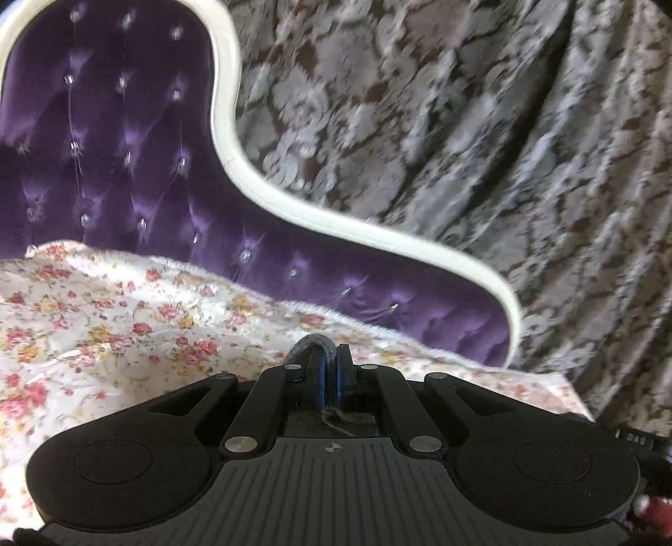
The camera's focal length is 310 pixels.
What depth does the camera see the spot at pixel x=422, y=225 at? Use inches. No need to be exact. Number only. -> 22
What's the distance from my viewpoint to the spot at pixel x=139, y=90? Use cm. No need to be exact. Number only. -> 34
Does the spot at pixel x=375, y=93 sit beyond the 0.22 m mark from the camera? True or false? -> True
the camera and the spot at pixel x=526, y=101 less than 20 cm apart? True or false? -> False
